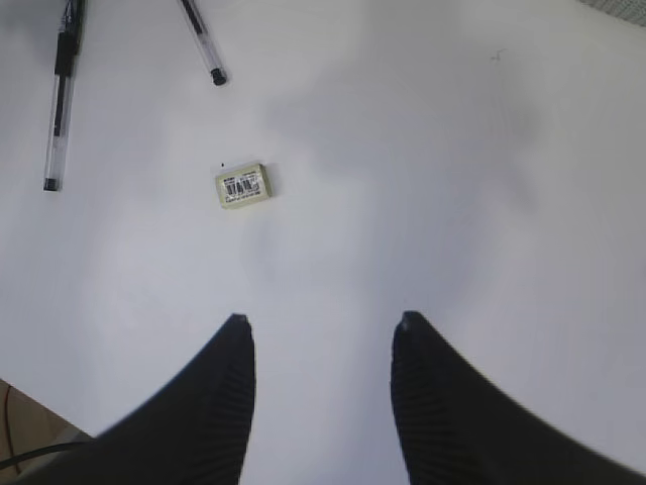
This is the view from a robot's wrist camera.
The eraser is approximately 3.4 centimetres in width.
